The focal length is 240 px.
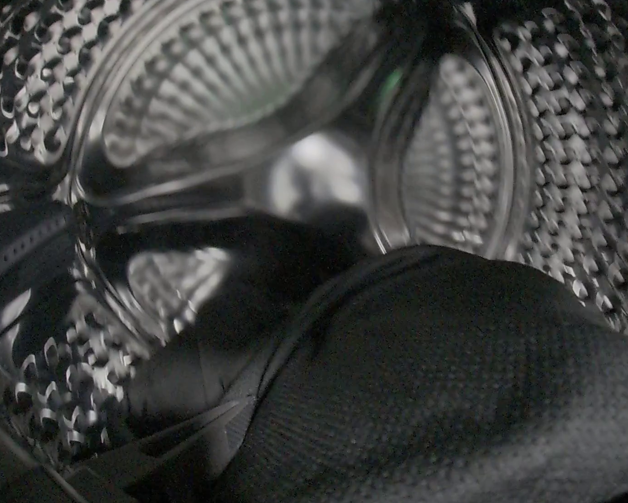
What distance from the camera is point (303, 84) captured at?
16.9cm

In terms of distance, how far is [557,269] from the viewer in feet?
0.548

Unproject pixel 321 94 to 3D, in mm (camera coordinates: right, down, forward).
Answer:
(2, -123, 171)

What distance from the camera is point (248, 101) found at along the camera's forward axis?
0.172 meters

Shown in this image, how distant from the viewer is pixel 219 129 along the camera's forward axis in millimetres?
177

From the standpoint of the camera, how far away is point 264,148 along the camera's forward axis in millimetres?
180

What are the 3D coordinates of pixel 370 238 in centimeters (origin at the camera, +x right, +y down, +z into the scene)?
(4.9, -1.2, 20.2)

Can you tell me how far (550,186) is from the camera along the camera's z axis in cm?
17.6

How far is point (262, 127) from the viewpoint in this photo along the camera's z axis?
17.6 cm

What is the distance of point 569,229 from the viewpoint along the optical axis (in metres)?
0.156

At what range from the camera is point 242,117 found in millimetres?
175
